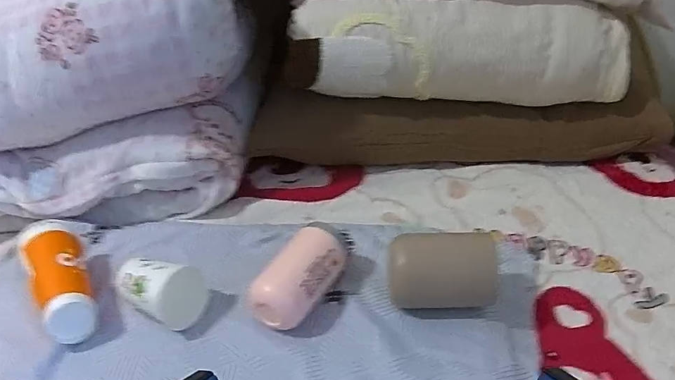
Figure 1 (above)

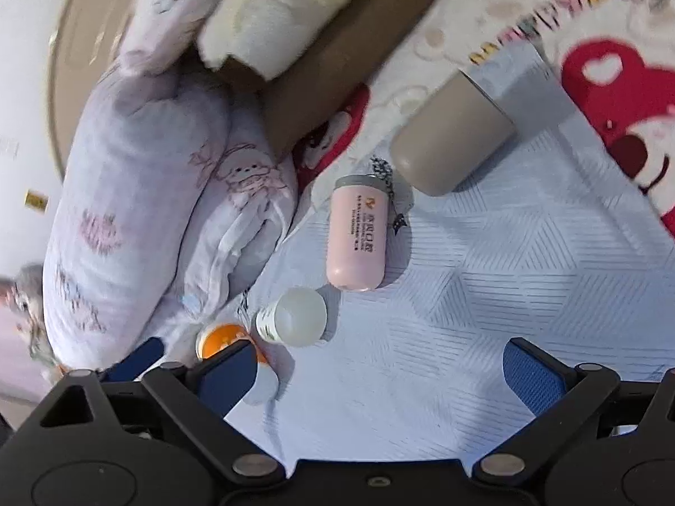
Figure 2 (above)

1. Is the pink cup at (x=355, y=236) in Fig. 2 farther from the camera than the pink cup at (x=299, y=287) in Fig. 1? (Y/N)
N
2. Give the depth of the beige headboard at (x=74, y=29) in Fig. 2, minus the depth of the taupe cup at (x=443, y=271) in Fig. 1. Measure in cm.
18.8 centimeters
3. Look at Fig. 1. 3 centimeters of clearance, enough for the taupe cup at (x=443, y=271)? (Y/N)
N
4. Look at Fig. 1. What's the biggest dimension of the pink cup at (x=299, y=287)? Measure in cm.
about 12.7 centimeters
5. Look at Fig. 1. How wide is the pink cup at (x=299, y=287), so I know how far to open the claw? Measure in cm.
about 6.7 centimeters
